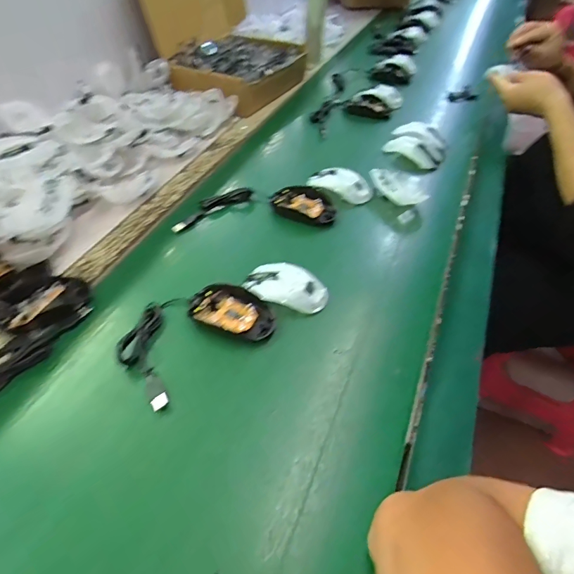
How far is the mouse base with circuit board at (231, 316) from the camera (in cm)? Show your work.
Edges: (190, 299), (274, 330)
Physical size ≈ 10.6 cm
Size in pixels = √((274 − 190)² + (330 − 299)²) = 90 px
Focal length ≈ 400 px
Distance = focal length × physical size / size in pixels = 400 × 10.6 / 90 = 47.1 cm
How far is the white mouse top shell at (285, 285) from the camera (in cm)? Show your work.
Edges: (248, 274), (328, 301)
Physical size ≈ 10.3 cm
Size in pixels = √((328 − 248)² + (301 − 274)²) = 84 px
Distance = focal length × physical size / size in pixels = 400 × 10.3 / 84 = 49.0 cm
